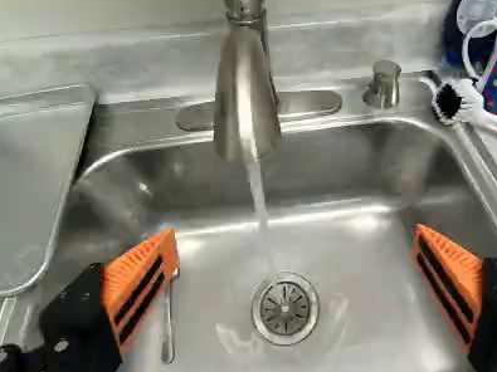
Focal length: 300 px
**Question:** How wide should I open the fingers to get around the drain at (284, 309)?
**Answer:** That'd be about 11.3 centimetres.

